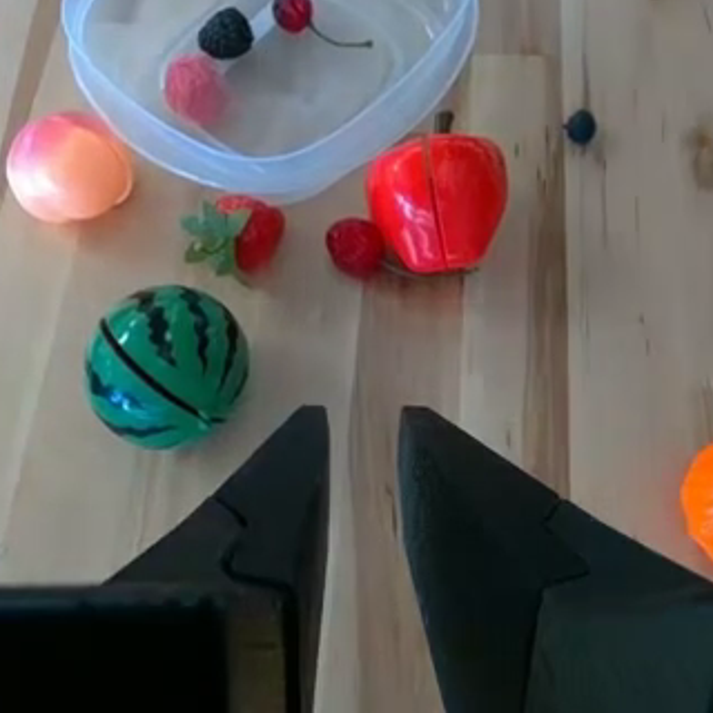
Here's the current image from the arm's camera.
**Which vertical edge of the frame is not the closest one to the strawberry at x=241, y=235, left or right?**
right

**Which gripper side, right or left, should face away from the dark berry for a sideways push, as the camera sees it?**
right

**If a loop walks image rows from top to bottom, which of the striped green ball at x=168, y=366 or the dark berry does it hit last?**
the striped green ball

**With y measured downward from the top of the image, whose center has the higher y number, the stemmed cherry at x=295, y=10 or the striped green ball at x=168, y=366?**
the striped green ball

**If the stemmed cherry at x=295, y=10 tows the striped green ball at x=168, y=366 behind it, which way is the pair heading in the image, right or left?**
right

